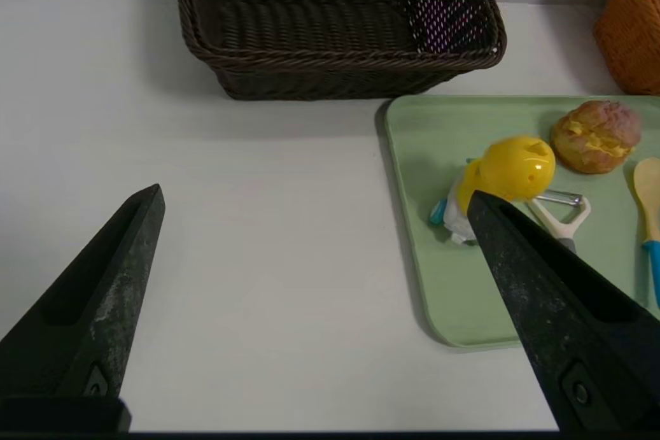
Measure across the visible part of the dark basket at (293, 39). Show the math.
Real size ≈ 28.9 cm
Edge pixels: (185, 40), (505, 40)
Apparent size = 505 - 185 = 320 px
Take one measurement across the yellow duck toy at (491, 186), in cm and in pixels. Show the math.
Real size ≈ 11.3 cm
Edge pixels: (441, 223), (549, 145)
Apparent size = sqrt((549 - 441)^2 + (223 - 145)^2) = 133 px
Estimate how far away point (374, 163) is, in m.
0.428
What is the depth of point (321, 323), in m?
0.360
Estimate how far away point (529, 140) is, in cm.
31.3
